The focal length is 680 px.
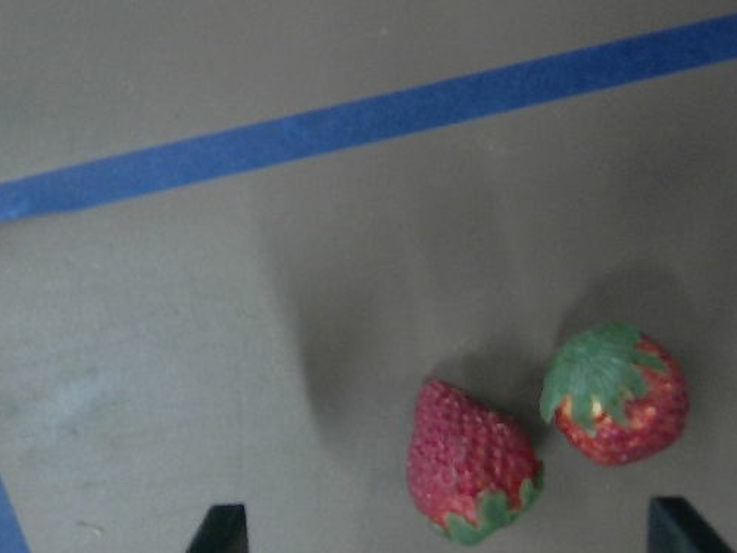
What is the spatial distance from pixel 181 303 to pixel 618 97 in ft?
0.374

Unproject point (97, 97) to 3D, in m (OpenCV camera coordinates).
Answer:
(-0.061, -0.040, 0.155)

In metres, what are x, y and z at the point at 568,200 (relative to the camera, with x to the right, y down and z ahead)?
(0.048, -0.018, 0.162)

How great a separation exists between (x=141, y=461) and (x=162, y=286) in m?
0.047

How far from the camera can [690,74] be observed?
6.12 inches

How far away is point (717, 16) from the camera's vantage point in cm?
15.2

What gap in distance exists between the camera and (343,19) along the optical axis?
15.2 cm

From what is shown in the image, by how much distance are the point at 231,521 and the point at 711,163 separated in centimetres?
13.5

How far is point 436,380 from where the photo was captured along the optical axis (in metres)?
0.170

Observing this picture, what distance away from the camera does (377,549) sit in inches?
7.22

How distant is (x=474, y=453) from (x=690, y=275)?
71 millimetres

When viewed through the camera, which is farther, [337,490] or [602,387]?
[337,490]

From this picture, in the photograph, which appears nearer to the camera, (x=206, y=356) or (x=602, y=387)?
(x=602, y=387)

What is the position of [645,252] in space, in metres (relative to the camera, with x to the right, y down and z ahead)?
(0.068, -0.006, 0.165)

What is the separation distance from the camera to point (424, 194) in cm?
16.1

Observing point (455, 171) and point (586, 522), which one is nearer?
point (455, 171)

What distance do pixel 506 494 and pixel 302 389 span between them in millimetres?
56

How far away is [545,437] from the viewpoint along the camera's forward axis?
177 millimetres

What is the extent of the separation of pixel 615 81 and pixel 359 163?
0.204 feet

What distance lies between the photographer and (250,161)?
15.8 cm

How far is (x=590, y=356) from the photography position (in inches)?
5.98
